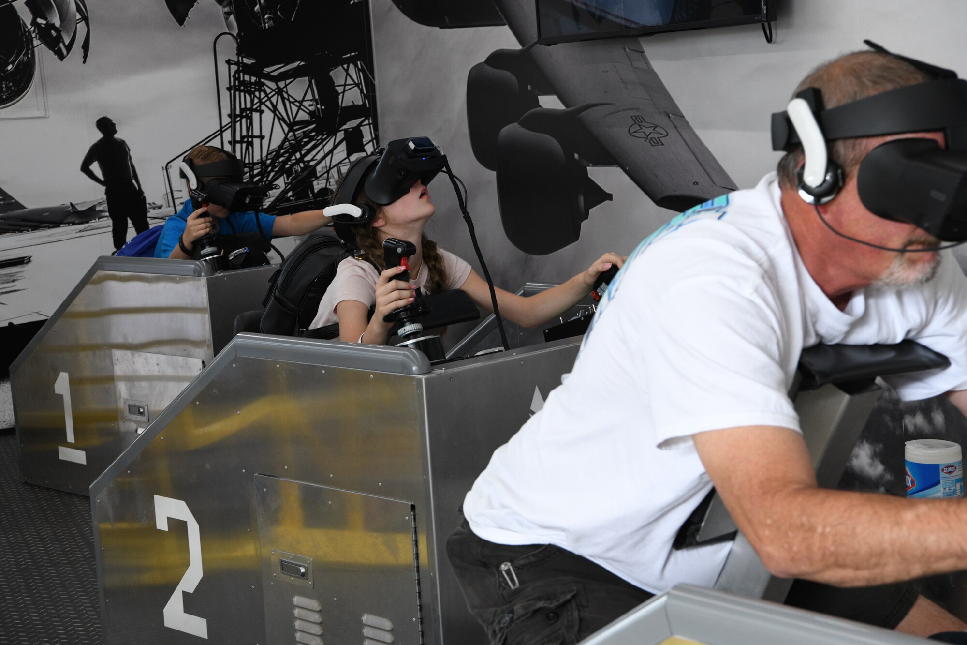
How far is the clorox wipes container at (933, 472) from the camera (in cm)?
220.1
